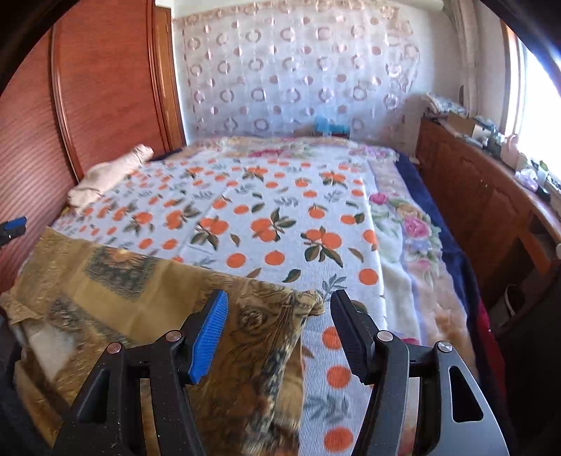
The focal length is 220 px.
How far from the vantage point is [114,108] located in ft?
2.396

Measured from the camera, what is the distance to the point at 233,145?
1250mm

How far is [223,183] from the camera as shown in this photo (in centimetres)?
29.4

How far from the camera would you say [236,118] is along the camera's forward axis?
1.894 meters

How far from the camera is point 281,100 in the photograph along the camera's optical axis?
1.711m

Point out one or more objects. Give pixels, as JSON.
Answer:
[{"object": "wooden cabinet", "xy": [472, 196]}]

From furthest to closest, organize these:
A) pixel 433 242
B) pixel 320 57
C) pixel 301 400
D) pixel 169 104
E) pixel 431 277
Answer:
pixel 169 104, pixel 320 57, pixel 433 242, pixel 431 277, pixel 301 400

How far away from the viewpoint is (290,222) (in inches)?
8.80

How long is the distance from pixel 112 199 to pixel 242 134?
6.452 feet

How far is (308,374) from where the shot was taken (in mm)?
119

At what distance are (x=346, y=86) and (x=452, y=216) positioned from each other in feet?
4.464

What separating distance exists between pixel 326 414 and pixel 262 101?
2.163 meters

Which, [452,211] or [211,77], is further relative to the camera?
[211,77]

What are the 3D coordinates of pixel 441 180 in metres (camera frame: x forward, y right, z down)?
(1.249, 1.193, -0.439)

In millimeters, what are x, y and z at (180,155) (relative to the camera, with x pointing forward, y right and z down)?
(1139, -590, -506)

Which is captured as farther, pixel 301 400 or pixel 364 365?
pixel 301 400

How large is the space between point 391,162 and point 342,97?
989mm

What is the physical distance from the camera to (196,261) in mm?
183
